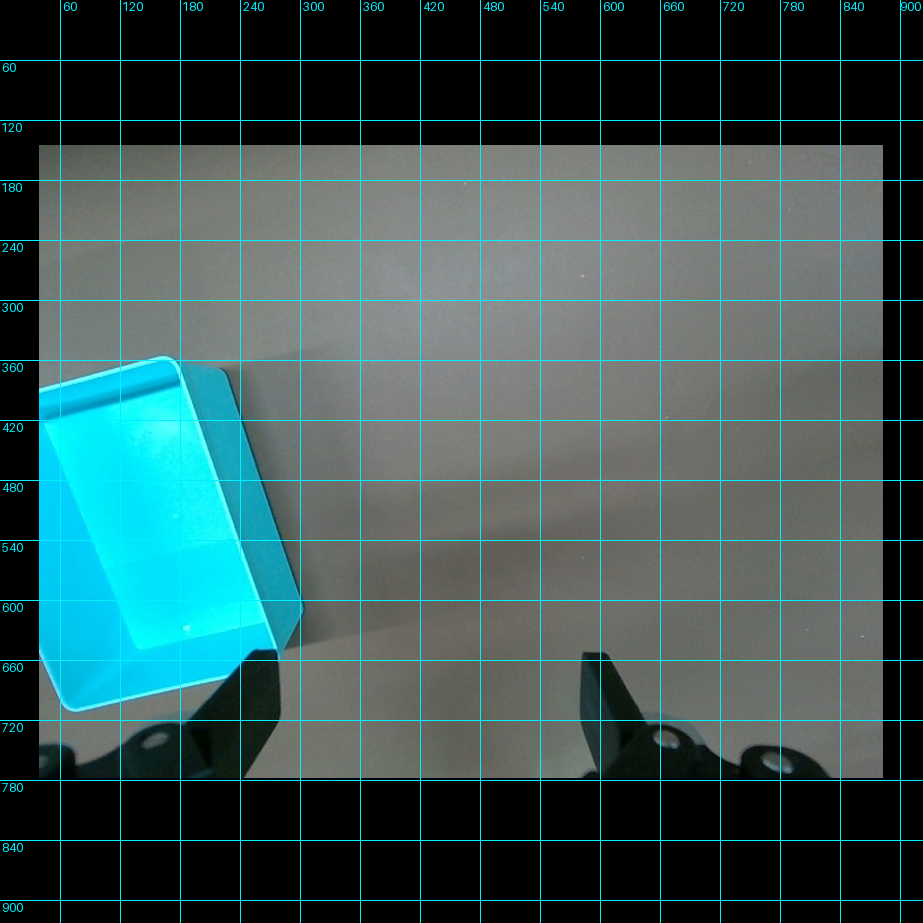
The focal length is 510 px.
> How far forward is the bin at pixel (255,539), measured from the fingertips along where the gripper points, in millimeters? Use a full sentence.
Ignoring sideways offset, the bin at pixel (255,539) is ahead of the fingertips along the approach axis by 359 millimetres.
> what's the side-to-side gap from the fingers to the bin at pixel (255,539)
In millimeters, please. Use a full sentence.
I need to move sideways to line up with the bin at pixel (255,539), and the move is 206 millimetres to the left.
